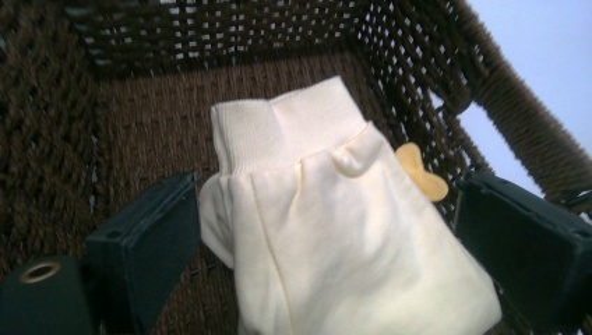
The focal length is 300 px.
please estimate depth for the surface at <198, 165>
0.233 m.
Where in the image do you see a small yellow tag, and how far from the camera (in m)?
<422, 176>, 0.217 m
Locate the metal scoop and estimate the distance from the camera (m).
The camera can't see the metal scoop from here.
Where along the depth axis is the surface at <138, 71>, counting from the camera?
0.265 m.
